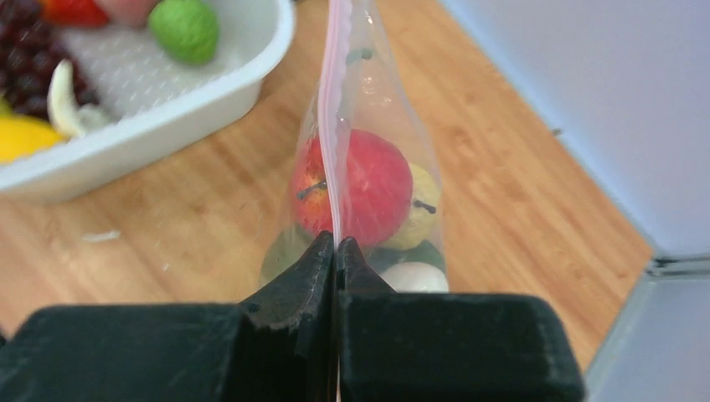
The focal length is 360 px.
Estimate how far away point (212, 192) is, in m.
0.42
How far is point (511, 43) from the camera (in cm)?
57.9
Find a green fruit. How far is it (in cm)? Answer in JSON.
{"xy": [183, 24], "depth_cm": 38.5}
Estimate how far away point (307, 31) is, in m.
0.51
